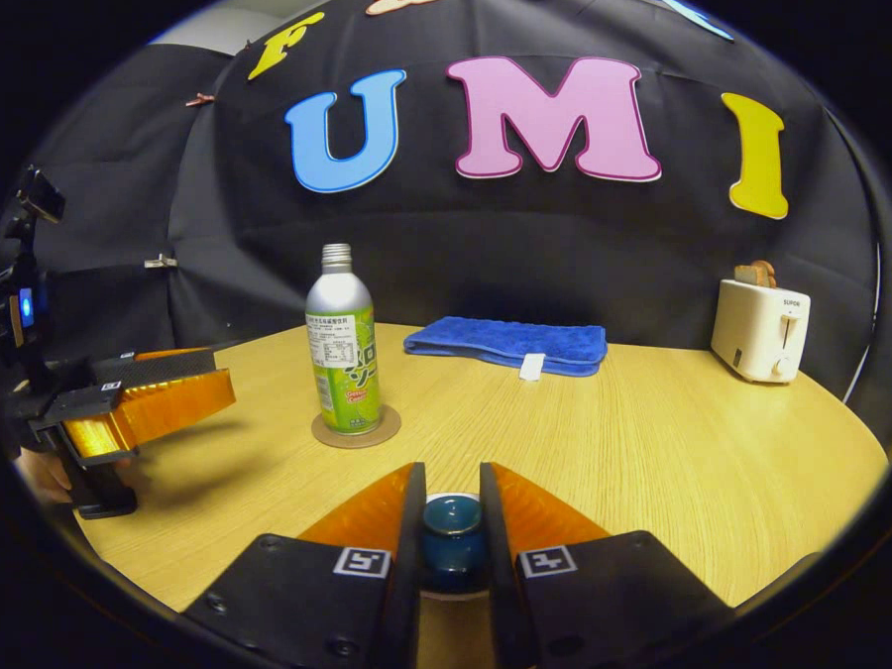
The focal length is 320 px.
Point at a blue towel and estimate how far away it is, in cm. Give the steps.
Location: (491, 340)
Edges: (405, 339), (605, 352)
Apparent span = sqrt((605 - 405)^2 + (352 - 339)^2) = 200 px
Physical span: about 37.0 cm
Depth = focal length * physical span / apparent span = 320 * 37.0 / 200 = 59.2 cm
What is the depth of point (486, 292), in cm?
64.8
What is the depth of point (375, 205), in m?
0.615
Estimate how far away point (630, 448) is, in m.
0.255
